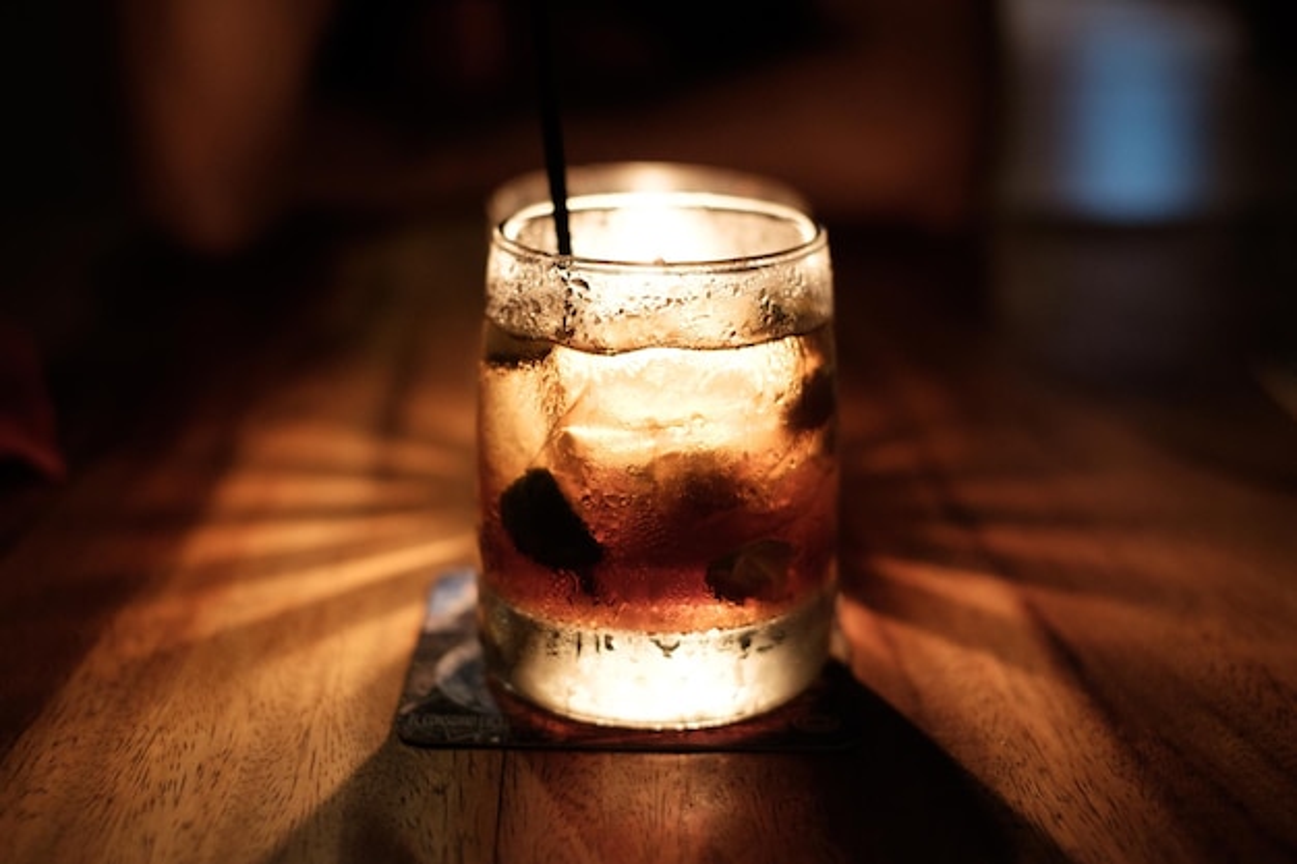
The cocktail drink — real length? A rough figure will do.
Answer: Roughly 110 millimeters.
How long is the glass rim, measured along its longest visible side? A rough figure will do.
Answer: Roughly 72 millimeters.
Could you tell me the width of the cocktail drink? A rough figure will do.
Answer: Roughly 74 millimeters.
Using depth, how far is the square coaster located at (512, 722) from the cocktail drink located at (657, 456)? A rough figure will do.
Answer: Roughly 65 millimeters.
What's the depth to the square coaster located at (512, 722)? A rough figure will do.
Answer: Roughly 449 millimeters.
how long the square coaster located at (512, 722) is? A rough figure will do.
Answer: Roughly 97 millimeters.
